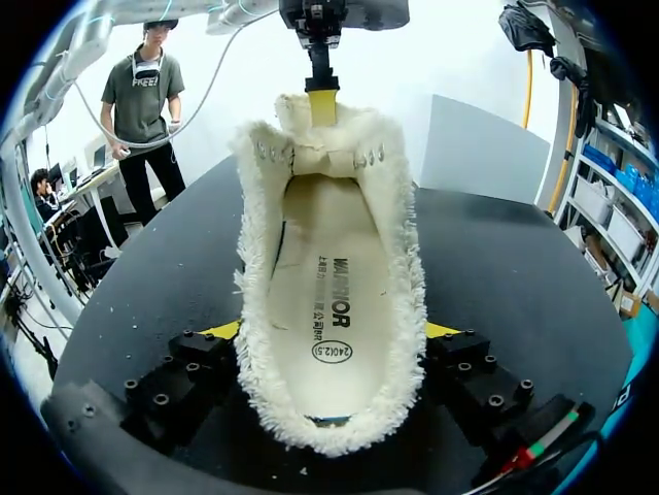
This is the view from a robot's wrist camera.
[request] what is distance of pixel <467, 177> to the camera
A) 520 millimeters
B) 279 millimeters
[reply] B
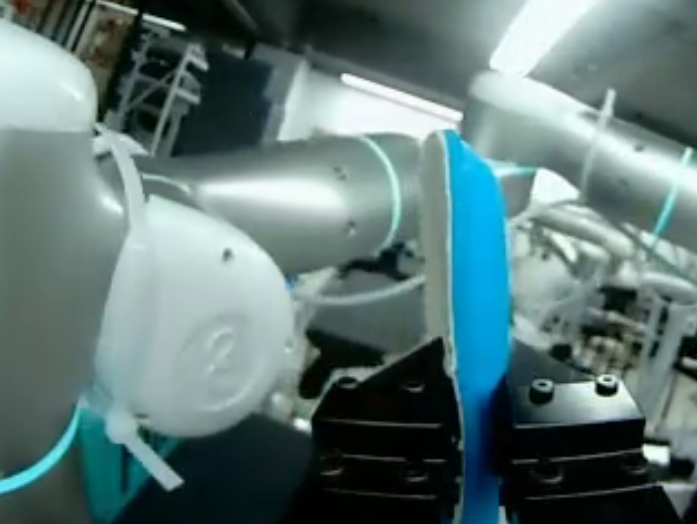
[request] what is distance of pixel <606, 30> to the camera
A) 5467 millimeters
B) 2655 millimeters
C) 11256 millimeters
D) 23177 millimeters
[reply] B
